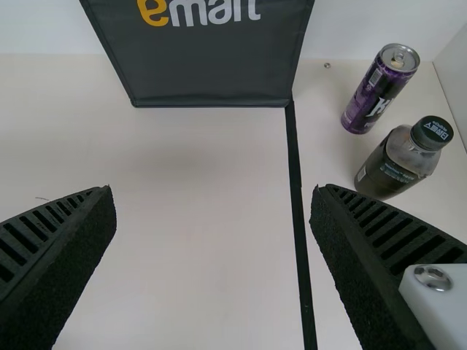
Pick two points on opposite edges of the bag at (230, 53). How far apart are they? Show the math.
Real size ≈ 28.7 cm
Endpoints: (106, 53), (299, 53)
Apparent size = 299 - 106 = 193 px
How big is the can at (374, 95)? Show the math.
Real size ≈ 15.7 cm
Endpoints: (350, 132), (407, 46)
Apparent size = √((407 - 350)² + (132 - 46)²) = 103 px
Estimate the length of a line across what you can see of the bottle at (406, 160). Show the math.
Real size ≈ 6.8 cm
Endpoints: (383, 140), (425, 176)
Apparent size = √((425 - 383)² + (176 - 140)²) = 55 px
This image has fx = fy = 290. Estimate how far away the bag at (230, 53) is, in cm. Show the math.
Distance = focal length · real size / apparent size = 290 · 28.7 / 193 = 43.1 cm
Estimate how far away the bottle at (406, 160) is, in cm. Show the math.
Distance = focal length · real size / apparent size = 290 · 6.8 / 55 = 35.9 cm
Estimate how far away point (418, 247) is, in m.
0.07
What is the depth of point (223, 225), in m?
0.44
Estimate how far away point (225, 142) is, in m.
0.50
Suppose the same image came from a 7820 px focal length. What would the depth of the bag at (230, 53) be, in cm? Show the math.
Distance = focal length · real size / apparent size = 7820 · 28.7 / 193 = 1162.9 cm
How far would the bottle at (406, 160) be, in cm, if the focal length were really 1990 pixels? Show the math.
Distance = focal length · real size / apparent size = 1990 · 6.8 / 55 = 246.0 cm
